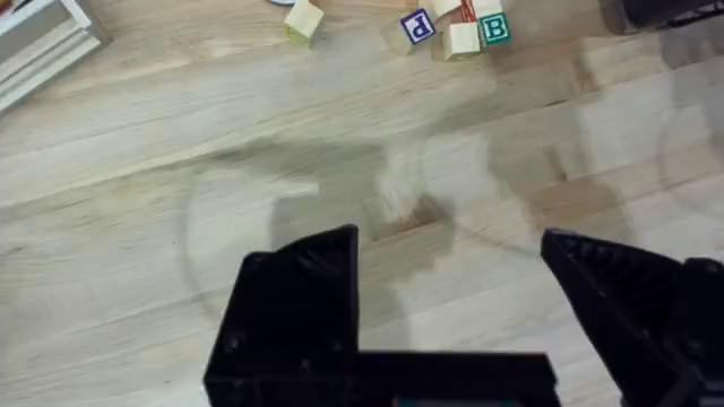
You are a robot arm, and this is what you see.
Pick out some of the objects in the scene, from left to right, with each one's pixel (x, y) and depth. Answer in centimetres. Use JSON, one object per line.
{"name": "wooden letter block", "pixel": [304, 18], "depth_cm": 40.8}
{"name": "wooden letter block", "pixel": [403, 35], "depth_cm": 45.2}
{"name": "wooden letter block", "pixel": [459, 41], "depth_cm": 42.8}
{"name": "wooden letter block", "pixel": [494, 29], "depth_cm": 43.2}

